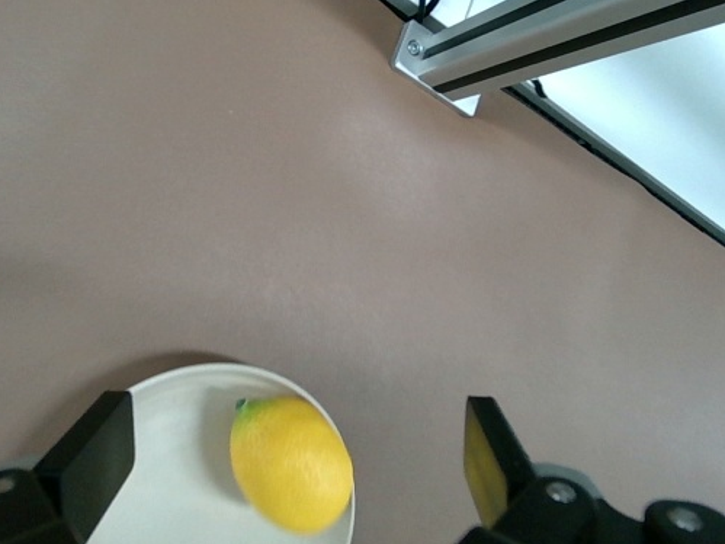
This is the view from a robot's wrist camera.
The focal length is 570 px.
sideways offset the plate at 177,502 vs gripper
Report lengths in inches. Left by 3.2 in.
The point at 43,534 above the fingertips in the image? No.
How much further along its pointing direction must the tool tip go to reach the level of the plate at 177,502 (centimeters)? 15.1 cm.
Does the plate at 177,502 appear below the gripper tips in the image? Yes.
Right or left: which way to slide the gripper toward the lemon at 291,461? Left.
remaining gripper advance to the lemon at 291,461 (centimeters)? 13.4 cm.
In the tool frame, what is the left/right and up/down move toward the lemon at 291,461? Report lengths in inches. Left by 0.6 in, down by 3.4 in.
